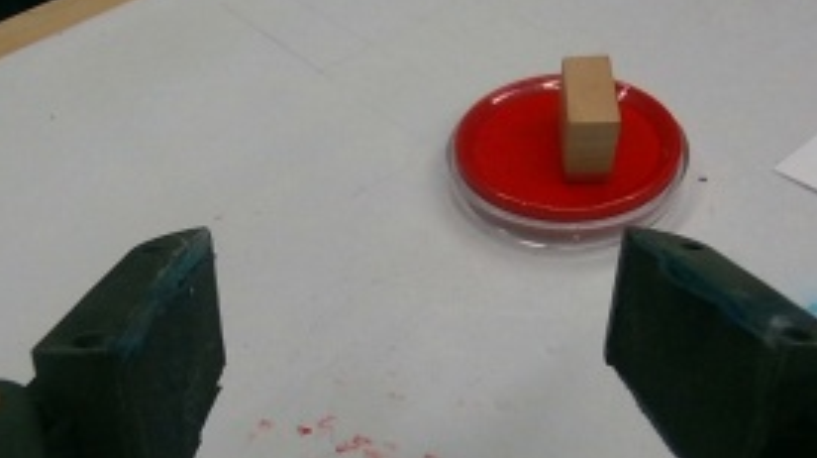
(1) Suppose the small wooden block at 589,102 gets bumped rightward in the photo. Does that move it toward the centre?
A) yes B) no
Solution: B
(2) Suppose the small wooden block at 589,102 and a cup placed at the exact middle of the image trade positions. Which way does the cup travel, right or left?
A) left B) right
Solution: B
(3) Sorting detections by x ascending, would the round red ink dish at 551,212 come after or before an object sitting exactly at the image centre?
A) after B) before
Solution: A
